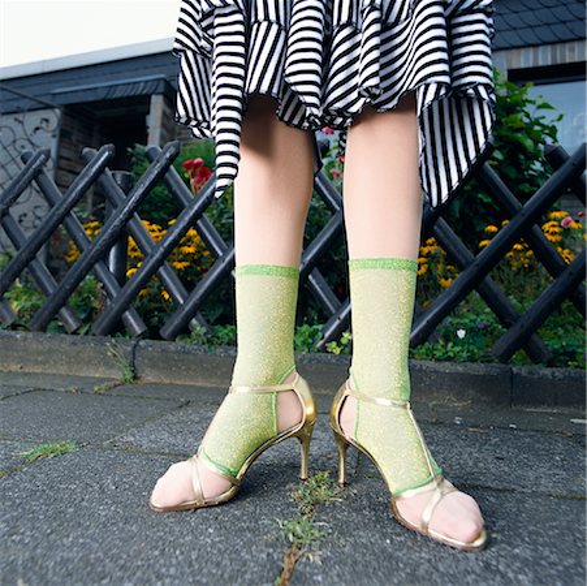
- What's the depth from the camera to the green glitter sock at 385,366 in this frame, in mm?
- Approximately 892 millimeters.
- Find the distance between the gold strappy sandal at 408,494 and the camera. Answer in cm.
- Looks like 84.2 centimeters.
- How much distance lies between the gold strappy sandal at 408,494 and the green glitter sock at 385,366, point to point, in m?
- About 0.143 meters.
